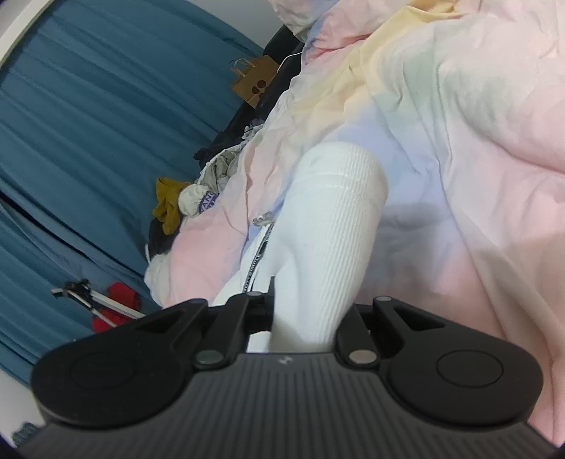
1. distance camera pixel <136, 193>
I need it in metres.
around 1.44 metres
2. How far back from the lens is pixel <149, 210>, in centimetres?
around 148 centimetres
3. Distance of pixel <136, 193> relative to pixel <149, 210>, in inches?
around 6 inches
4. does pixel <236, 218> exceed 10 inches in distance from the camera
yes
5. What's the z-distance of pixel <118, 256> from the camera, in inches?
around 55 inches
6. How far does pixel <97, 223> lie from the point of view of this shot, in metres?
around 1.32 metres
